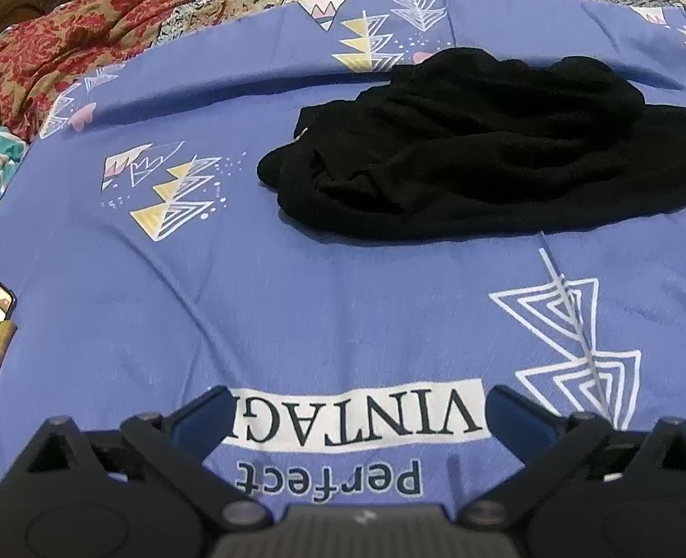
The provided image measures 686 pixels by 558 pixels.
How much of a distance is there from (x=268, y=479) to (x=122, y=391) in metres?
0.12

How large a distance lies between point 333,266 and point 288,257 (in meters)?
0.04

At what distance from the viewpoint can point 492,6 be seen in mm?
479

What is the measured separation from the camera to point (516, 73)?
339mm

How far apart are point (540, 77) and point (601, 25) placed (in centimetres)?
32.3

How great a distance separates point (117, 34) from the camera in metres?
0.68

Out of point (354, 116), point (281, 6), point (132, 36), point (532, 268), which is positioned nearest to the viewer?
point (532, 268)

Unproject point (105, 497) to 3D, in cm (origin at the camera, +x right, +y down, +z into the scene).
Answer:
(-4.3, 3.8, 5.6)

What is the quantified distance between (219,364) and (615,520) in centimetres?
23.5

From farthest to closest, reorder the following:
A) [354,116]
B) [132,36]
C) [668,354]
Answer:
[132,36]
[354,116]
[668,354]

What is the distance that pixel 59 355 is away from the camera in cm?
27.0

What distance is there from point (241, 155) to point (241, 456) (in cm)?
31.3

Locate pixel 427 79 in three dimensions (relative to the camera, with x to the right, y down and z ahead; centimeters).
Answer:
(8.8, -21.5, 39.4)

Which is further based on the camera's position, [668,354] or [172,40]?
[172,40]

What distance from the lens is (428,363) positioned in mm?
230

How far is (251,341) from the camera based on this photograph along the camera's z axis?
0.26 meters

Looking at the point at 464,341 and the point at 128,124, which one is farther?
the point at 128,124

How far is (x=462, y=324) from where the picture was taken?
244 mm

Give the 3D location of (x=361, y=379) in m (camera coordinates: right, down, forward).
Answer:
(0.010, 0.057, 0.230)

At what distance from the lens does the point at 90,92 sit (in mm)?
595

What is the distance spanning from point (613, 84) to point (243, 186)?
1.252 ft

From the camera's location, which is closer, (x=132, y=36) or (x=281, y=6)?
(x=281, y=6)

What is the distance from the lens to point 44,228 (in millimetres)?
402
